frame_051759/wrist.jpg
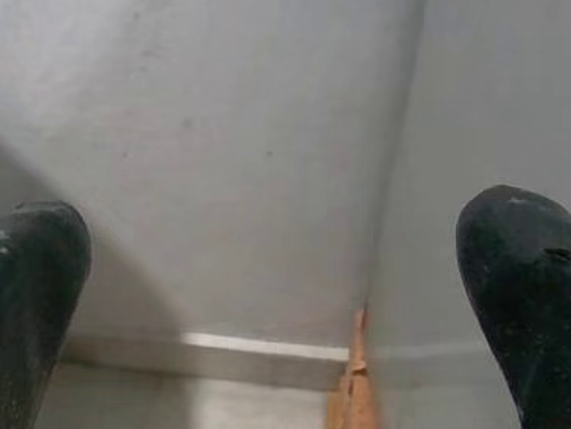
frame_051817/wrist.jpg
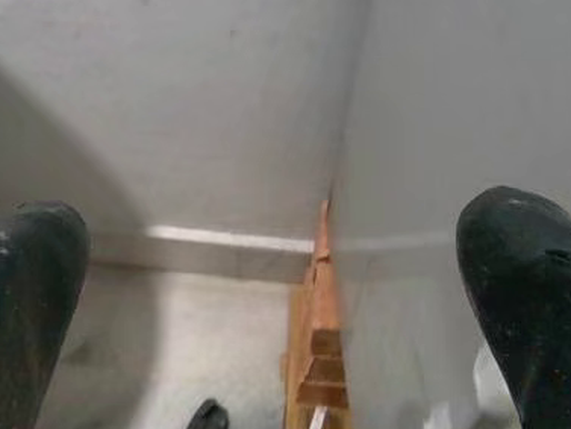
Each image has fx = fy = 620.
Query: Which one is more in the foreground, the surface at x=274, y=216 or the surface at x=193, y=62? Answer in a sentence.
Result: That's the surface at x=193, y=62.
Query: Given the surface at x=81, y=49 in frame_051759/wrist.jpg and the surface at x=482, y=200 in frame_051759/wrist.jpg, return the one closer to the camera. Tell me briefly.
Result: the surface at x=482, y=200 in frame_051759/wrist.jpg
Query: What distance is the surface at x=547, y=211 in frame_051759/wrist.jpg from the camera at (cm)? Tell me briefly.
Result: Roughly 9.2 centimeters.
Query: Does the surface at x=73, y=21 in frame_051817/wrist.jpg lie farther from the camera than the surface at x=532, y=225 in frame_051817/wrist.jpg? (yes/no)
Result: yes
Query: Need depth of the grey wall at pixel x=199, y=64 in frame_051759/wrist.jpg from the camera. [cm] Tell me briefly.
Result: 63.5 centimeters from the camera.
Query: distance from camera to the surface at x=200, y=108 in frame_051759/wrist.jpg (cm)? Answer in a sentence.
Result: I'd estimate 66.6 centimeters.
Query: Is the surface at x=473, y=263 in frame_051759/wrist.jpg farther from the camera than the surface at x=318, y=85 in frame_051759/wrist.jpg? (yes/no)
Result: no
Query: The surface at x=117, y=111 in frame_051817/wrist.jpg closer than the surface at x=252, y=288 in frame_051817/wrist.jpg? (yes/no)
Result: yes
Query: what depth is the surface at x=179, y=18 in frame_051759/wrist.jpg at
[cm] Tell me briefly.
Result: About 60.6 centimeters from the camera.
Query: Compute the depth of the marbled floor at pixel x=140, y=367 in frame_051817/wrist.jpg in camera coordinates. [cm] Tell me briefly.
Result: 83.2 centimeters, roughly.
